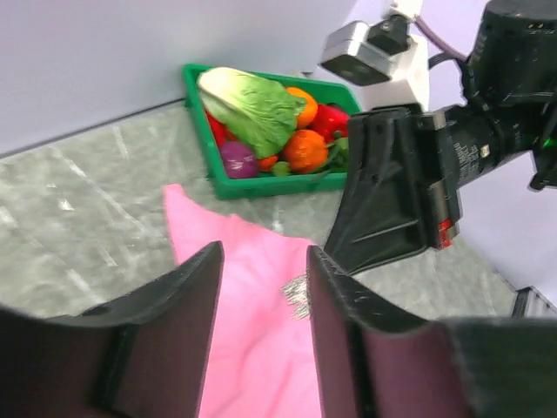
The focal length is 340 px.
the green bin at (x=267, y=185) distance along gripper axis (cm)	27
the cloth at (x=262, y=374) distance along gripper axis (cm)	3
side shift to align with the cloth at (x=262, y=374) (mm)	13 left
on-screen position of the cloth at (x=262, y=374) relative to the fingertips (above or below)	below
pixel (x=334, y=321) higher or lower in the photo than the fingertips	lower
